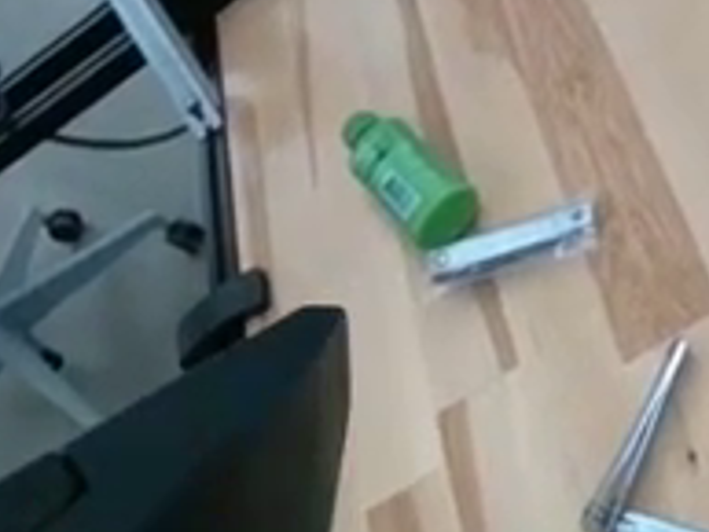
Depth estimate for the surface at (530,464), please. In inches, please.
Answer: 18.8 inches
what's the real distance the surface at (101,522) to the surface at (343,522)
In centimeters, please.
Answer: 46.9 centimeters
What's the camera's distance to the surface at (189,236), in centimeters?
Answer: 224.3 centimeters
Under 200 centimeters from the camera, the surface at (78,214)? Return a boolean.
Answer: False
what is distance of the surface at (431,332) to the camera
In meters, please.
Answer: 0.546 meters
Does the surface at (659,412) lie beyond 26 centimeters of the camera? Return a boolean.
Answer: True
